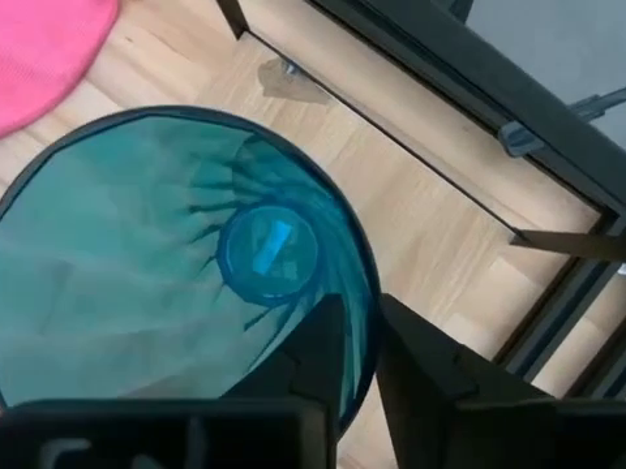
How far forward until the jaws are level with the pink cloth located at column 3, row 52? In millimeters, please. 208 millimeters
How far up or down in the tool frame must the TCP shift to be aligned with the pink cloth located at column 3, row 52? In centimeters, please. Up 7.3 centimeters
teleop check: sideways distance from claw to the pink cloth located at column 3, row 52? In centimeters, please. Left 22.2 centimeters
